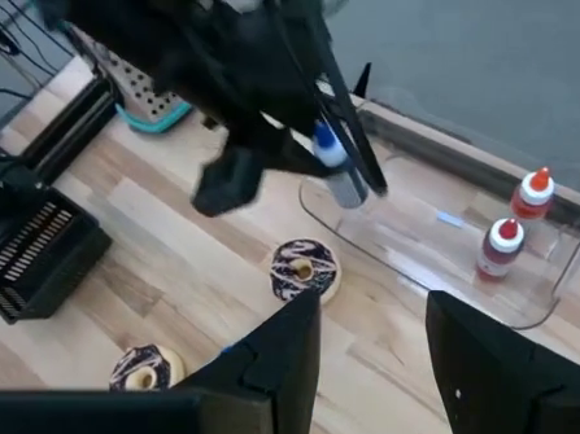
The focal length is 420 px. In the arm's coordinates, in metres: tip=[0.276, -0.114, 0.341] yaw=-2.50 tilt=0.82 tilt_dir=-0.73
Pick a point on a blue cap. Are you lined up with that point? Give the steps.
Blue cap: pixel (325, 135)
Where the gripper would land if lowered straight down: (422, 401)
Offset right in the image ≈ -0.054 m
Offset up in the image ≈ 0.188 m
Image right, in the arm's axes = (cos(yaw), sin(yaw)) = (cos(-2.50), sin(-2.50)) = (-0.801, -0.598)
Image up, in the arm's axes = (-sin(yaw), cos(yaw)) = (0.598, -0.801)
Move = offset right * image right + offset up * image up = -0.054 * (-0.801, -0.598) + 0.188 * (0.598, -0.801) = (0.156, -0.118) m
Target = tip + move = (0.276, -0.114) + (0.156, -0.118) = (0.432, -0.232) m
Distance to move = sqrt(0.156^2 + (-0.118)^2) = 0.196 m
Lined up (within 0.02 m)? 0.196 >= 0.02, so no
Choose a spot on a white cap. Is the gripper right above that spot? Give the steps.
White cap: pixel (506, 245)
Where the gripper would land if lowered straight down: (422, 401)
Offset right in the image ≈ 0.086 m
Offset up in the image ≈ 0.120 m
Image right, in the arm's axes = (cos(yaw), sin(yaw)) = (cos(-2.50), sin(-2.50)) = (-0.801, -0.598)
Image up, in the arm's axes = (-sin(yaw), cos(yaw)) = (0.598, -0.801)
Move = offset right * image right + offset up * image up = 0.086 * (-0.801, -0.598) + 0.120 * (0.598, -0.801) = (0.003, -0.148) m
Target = tip + move = (0.276, -0.114) + (0.003, -0.148) = (0.279, -0.262) m
Distance to move = sqrt(0.003^2 + (-0.148)^2) = 0.148 m
Lined up (within 0.02 m)? 0.148 >= 0.02, so no
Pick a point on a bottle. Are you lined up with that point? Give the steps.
Bottle: pixel (344, 183)
Where the gripper would land if lowered straight down: (422, 401)
Offset right in the image ≈ -0.049 m
Offset up in the image ≈ 0.175 m
Image right, in the arm's axes = (cos(yaw), sin(yaw)) = (cos(-2.50), sin(-2.50)) = (-0.801, -0.598)
Image up, in the arm's axes = (-sin(yaw), cos(yaw)) = (0.598, -0.801)
Move = offset right * image right + offset up * image up = -0.049 * (-0.801, -0.598) + 0.175 * (0.598, -0.801) = (0.144, -0.111) m
Target = tip + move = (0.276, -0.114) + (0.144, -0.111) = (0.420, -0.225) m
Distance to move = sqrt(0.144^2 + (-0.111)^2) = 0.182 m
Lined up (within 0.02 m)? 0.182 >= 0.02, so no
